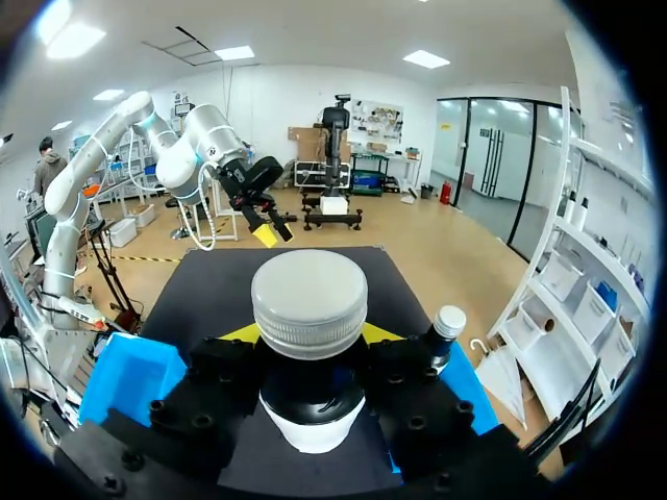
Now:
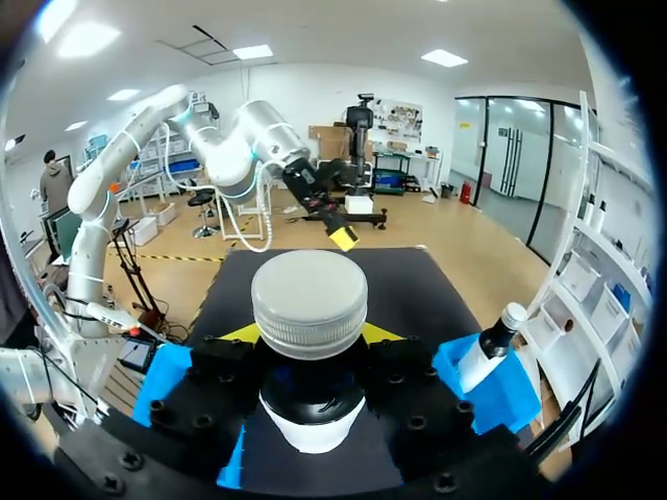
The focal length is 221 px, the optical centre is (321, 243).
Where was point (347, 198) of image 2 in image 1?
[322, 199]
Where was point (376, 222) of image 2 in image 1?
[351, 223]
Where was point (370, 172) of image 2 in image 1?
[348, 173]
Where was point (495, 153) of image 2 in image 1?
[476, 154]
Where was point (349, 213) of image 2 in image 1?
[324, 213]
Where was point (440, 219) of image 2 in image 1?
[419, 219]
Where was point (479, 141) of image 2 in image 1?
[460, 141]
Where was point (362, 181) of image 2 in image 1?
[337, 182]
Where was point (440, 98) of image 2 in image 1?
[422, 99]
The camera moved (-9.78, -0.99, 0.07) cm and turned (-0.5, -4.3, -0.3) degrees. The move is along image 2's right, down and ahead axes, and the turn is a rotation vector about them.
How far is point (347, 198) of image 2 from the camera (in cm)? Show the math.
In image 1: (322, 199)
Lens distortion: small
With the camera's turn undone = (322, 199) rotated by (0.5, 4.3, 0.3) degrees = (339, 197)
Shift in x = 339 - 347 = -8 px, too small to triangulate
Depth ≈ 257.8 cm
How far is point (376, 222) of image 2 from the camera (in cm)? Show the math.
In image 1: (351, 223)
Lens distortion: small
With the camera's turn undone = (351, 223) rotated by (0.5, 4.3, 0.3) degrees = (368, 221)
Shift in x = 368 - 376 = -8 px, too small to triangulate
Depth ≈ 258.4 cm
